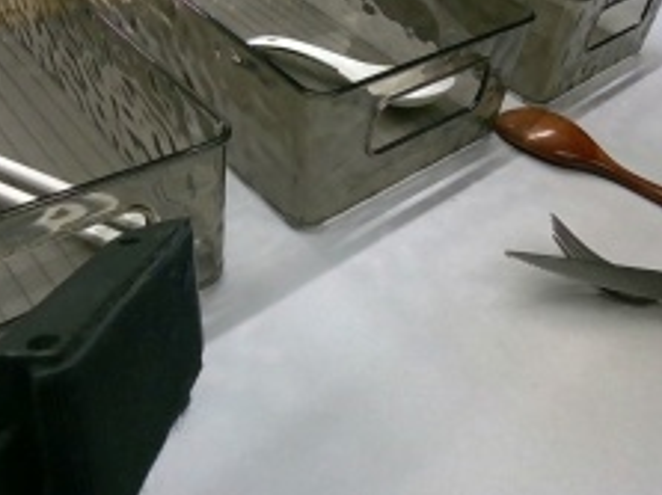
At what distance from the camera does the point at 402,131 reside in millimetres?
360

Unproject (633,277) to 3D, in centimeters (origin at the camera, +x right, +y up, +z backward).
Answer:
(13.6, -1.3, -27.9)

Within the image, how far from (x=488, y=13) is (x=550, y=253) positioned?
137 millimetres

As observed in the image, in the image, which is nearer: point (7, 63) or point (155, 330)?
point (155, 330)

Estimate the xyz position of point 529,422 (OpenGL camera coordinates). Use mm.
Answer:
(77, -67, -245)

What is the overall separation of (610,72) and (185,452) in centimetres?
38.4

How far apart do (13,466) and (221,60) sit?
0.242 metres

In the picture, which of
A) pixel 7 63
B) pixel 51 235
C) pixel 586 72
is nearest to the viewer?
pixel 51 235

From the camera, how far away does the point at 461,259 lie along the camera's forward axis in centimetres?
30.1

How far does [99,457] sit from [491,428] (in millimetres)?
197

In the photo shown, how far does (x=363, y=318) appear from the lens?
27.2cm

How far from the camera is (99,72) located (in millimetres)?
299

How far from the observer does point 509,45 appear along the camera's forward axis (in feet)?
1.039

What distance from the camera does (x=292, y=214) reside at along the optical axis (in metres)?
0.298

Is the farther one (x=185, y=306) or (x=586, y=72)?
(x=586, y=72)

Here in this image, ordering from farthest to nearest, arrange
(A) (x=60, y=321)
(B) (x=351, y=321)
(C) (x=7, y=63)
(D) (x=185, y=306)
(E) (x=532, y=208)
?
1. (C) (x=7, y=63)
2. (E) (x=532, y=208)
3. (B) (x=351, y=321)
4. (D) (x=185, y=306)
5. (A) (x=60, y=321)

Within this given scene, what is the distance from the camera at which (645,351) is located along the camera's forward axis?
0.273 metres

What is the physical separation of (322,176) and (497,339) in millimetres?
102

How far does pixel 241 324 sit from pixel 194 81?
0.125m

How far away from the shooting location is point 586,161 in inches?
13.82

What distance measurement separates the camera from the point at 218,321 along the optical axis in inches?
10.41

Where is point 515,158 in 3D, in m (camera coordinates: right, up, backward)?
(0.106, 0.051, -0.360)

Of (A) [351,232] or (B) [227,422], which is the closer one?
(B) [227,422]
